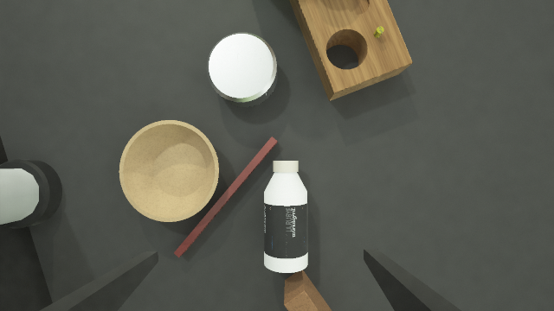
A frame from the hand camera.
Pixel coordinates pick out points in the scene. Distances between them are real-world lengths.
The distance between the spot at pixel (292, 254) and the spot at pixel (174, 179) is 0.179 meters.
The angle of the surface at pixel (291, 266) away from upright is 76°.
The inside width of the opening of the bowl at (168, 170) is 0.113 meters.
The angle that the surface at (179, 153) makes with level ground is 0°.
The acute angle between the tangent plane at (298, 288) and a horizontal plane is 90°.
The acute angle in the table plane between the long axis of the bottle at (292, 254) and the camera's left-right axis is 90°.
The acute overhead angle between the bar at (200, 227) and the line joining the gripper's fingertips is 49°.
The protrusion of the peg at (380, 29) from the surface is 0.010 meters.
